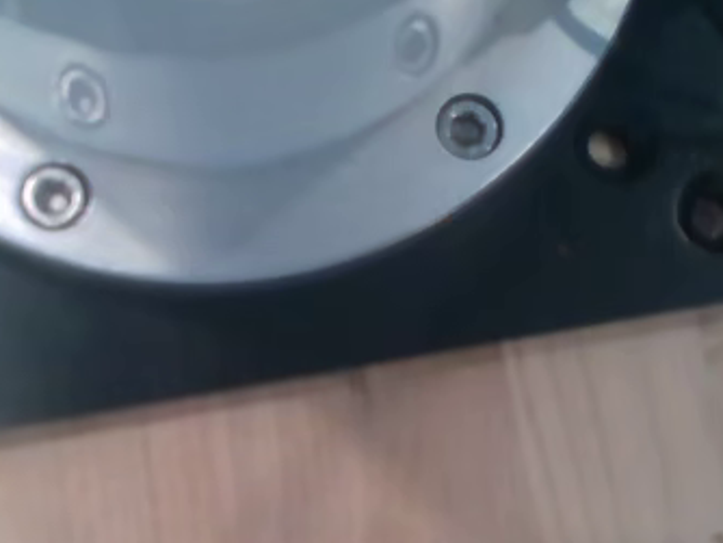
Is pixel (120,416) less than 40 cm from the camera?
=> Yes
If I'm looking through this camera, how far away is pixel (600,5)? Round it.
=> The camera is 18 cm from pixel (600,5).
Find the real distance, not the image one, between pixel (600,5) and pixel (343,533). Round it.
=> About 8 cm, straight-line.
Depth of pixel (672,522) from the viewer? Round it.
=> 18 cm.
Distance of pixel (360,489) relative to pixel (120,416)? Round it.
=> That's roughly 3 cm.
